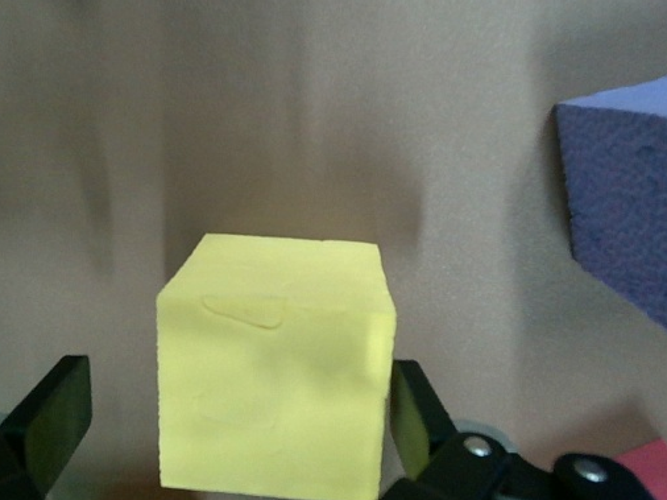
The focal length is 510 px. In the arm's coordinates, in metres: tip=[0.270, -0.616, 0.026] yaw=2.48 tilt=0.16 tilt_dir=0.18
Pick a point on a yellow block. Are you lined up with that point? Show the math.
Yellow block: pixel (278, 364)
Going straight down, the gripper lands at: (242, 386)
Offset right in the picture ≈ 0.015 m
Offset up in the picture ≈ 0.023 m
Picture right, in the arm's axes = (cos(yaw), sin(yaw)) = (cos(2.48), sin(2.48)) = (-0.789, 0.614)
Picture up, in the arm's axes = (-sin(yaw), cos(yaw)) = (-0.614, -0.789)
Move = offset right × picture right + offset up × picture up = 0.015 × (-0.789, 0.614) + 0.023 × (-0.614, -0.789) = (-0.026, -0.009) m
Goal = tip + move = (0.270, -0.616) + (-0.026, -0.009) = (0.244, -0.625) m
Distance to move = √((-0.026)² + (-0.009)²) = 0.028 m
Lined up (within 0.02 m)? 0.028 ≥ 0.02, so no
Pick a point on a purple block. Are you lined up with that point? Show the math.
Purple block: pixel (641, 202)
Going straight down, the gripper lands at: (242, 386)
Offset right in the picture ≈ 0.109 m
Offset up in the picture ≈ 0.063 m
Picture right, in the arm's axes = (cos(yaw), sin(yaw)) = (cos(2.48), sin(2.48)) = (-0.789, 0.614)
Picture up, in the arm's axes = (-sin(yaw), cos(yaw)) = (-0.614, -0.789)
Move = offset right × picture right + offset up × picture up = 0.109 × (-0.789, 0.614) + 0.063 × (-0.614, -0.789) = (-0.125, 0.017) m
Goal = tip + move = (0.270, -0.616) + (-0.125, 0.017) = (0.145, -0.599) m
Distance to move = √((-0.125)² + 0.017²) = 0.126 m
Lined up (within 0.02 m)? 0.126 ≥ 0.02, so no
